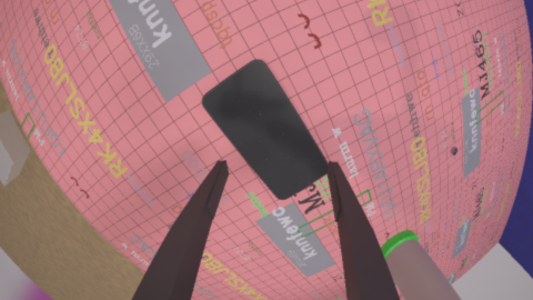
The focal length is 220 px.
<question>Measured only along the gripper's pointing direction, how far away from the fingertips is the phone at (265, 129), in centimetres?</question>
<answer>The phone at (265, 129): 8.3 cm.</answer>
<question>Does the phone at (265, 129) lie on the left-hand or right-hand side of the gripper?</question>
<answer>I'm going with left.</answer>
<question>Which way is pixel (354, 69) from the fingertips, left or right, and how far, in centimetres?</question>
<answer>I'd say 7.7 cm right.</answer>
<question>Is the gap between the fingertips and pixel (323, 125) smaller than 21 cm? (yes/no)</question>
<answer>yes</answer>
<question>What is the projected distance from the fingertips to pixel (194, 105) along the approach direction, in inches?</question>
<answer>Close to 3.2 in.</answer>
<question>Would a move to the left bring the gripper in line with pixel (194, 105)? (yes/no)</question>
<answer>yes</answer>
